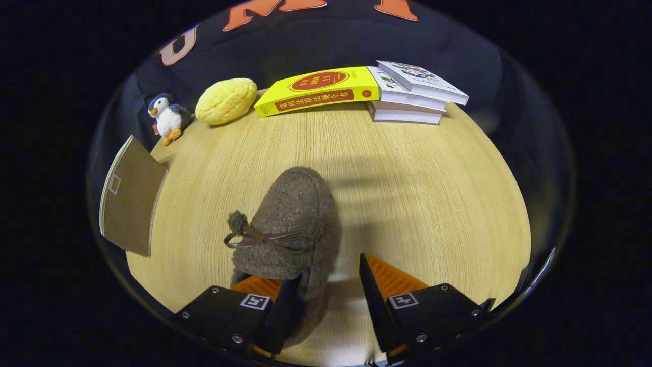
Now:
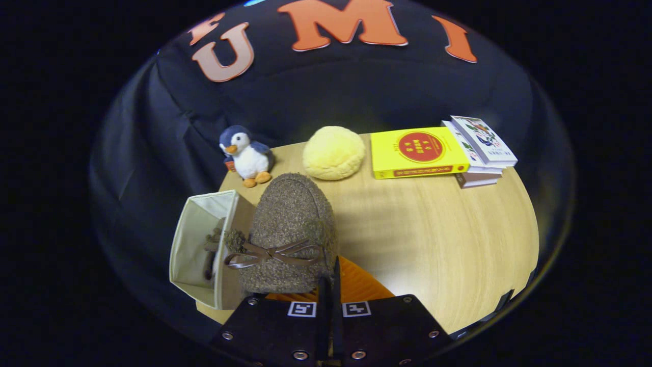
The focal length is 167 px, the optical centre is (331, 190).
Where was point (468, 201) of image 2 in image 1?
[383, 135]
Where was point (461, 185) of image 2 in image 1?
[373, 118]
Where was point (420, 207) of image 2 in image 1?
[298, 140]
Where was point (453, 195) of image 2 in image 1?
[358, 128]
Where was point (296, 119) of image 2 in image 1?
hidden
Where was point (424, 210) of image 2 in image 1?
[302, 143]
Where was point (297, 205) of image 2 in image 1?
moved
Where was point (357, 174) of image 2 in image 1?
[246, 116]
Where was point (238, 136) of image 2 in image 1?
[159, 101]
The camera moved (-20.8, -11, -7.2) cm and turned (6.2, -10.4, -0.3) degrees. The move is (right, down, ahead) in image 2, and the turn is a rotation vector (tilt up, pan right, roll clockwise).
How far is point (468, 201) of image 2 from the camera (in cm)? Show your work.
Match in image 1: (383, 135)
Lens distortion: too large to triangulate
Depth by eye ≈ 31.3 cm
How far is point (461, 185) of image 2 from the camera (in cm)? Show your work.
Match in image 1: (373, 118)
Lens distortion: too large to triangulate
Depth by eye ≈ 33.2 cm
